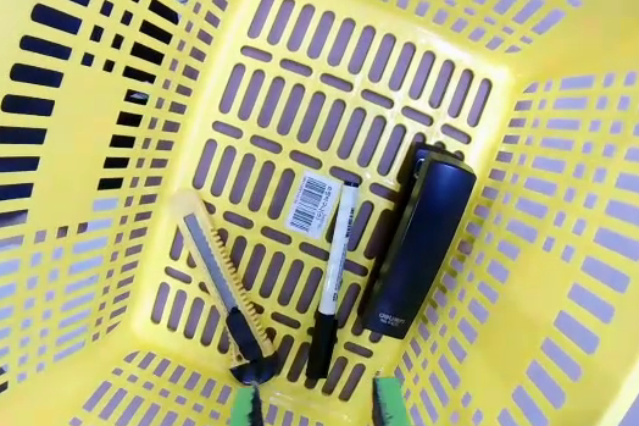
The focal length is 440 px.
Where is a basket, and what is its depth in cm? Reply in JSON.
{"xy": [67, 344], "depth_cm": 24.4}
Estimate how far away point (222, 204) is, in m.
0.289
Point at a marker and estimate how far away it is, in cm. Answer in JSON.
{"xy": [326, 331], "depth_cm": 28.9}
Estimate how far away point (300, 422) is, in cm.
30.1
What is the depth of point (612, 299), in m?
0.123
